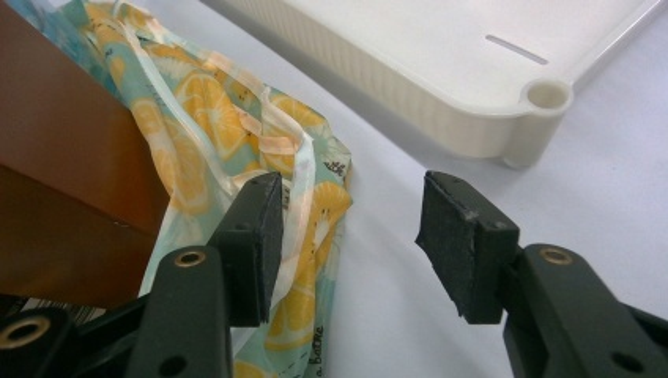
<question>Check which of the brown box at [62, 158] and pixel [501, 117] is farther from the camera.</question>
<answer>Pixel [501, 117]</answer>
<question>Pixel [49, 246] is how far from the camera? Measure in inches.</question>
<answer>3.8in</answer>
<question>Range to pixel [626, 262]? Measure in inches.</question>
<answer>4.9in</answer>
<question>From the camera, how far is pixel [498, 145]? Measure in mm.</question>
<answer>141mm</answer>
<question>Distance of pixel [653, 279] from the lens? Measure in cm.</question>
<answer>11.9cm</answer>
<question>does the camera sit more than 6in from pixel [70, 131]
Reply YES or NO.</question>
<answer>NO</answer>
